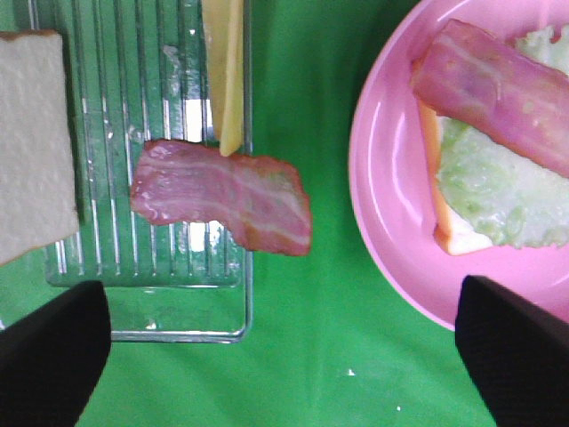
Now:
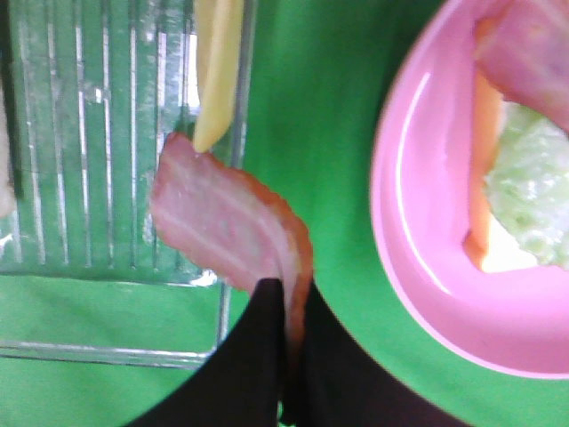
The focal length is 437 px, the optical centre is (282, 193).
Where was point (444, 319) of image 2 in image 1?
[422, 297]
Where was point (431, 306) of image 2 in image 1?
[410, 286]
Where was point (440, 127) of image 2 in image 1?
[399, 141]
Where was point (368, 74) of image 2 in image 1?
[340, 106]
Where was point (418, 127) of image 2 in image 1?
[382, 142]
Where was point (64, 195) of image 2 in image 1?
[115, 216]
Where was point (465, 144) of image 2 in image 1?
[421, 153]
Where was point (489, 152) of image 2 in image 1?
[436, 156]
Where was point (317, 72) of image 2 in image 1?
[301, 107]
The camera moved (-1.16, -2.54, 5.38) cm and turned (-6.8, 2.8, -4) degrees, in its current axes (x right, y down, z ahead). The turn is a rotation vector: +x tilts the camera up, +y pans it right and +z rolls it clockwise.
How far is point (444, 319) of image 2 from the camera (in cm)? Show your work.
Match in image 1: (422, 297)
Lens distortion: small
Without the rotation = (422, 297) rotated by (6.8, -2.8, 4) degrees = (391, 251)
Shift in y = 251 - 319 = -68 px
Pixels from centre = 251 - 193 = 58 px
Depth = (focal length * move down - pixels from centre * move ahead) / shift = (437 * (-2.54) - 58 * 5.38) / (-68) = (-1109.98 - 312.04) / (-68) = -1422.02 / (-68) = 20.9 cm
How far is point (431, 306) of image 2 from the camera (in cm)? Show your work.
Match in image 1: (410, 286)
Lens distortion: small
Without the rotation = (410, 286) rotated by (6.8, -2.8, 4) degrees = (380, 240)
Shift in y = 240 - 306 = -66 px
Pixels from centre = 240 - 193 = 47 px
Depth = (focal length * move down - pixels from centre * move ahead) / shift = (437 * (-2.54) - 47 * 5.38) / (-66) = (-1109.98 - 252.86) / (-66) = -1362.84 / (-66) = 20.6 cm
